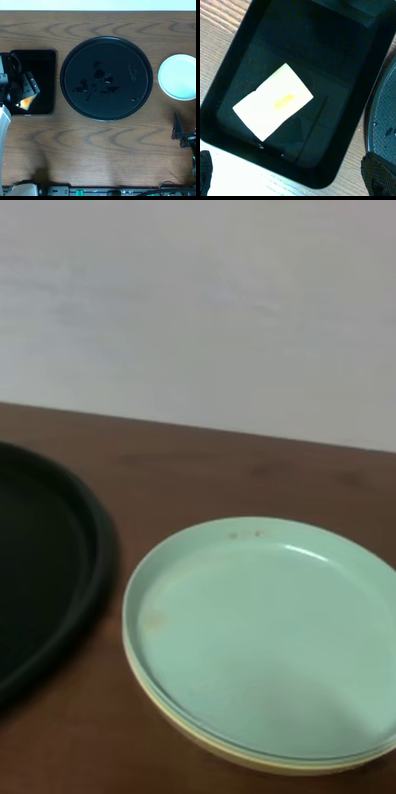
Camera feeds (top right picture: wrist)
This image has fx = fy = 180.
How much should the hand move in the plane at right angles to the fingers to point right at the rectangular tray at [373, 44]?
right: 13.2 centimeters, then up: 2.8 centimeters

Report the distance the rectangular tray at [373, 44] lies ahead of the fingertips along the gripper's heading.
20.8 centimeters

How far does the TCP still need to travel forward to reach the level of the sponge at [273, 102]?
12.8 centimeters

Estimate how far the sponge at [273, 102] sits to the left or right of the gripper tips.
left: 1.7 centimeters

